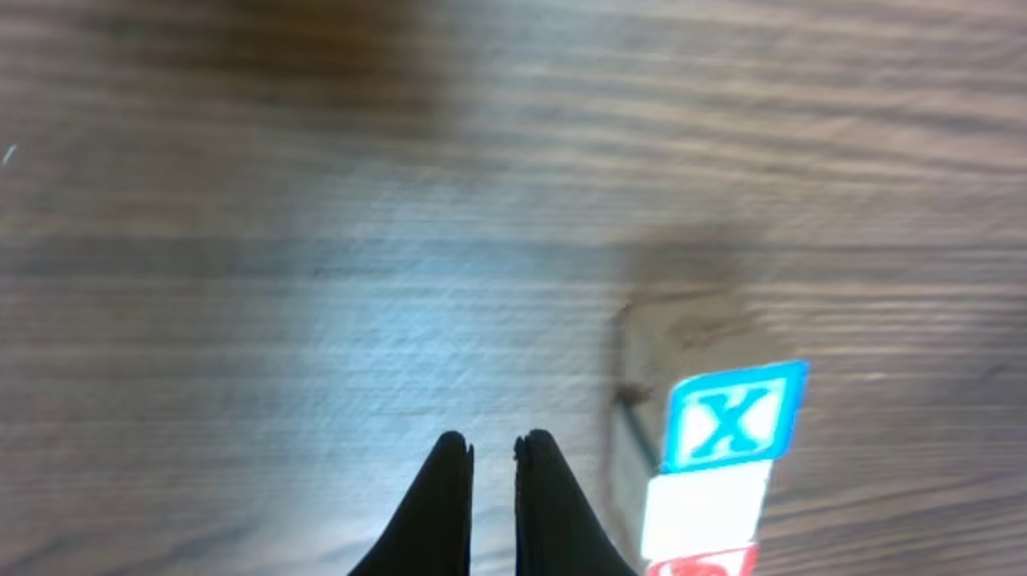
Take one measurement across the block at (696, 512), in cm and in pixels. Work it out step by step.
Physical span ≈ 3.0 cm
Edge pixels: (644, 520), (762, 502)
Span in the image = √((762 - 644)² + (520 - 502)²) = 119 px
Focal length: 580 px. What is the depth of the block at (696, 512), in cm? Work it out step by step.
Depth = focal length × physical span / span in the image = 580 × 3.0 / 119 = 14.6 cm
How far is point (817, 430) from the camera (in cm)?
17.8
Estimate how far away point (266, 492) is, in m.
0.159
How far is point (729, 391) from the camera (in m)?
0.124
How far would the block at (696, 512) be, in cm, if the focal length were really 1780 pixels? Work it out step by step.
Depth = focal length × physical span / span in the image = 1780 × 3.0 / 119 = 44.9 cm
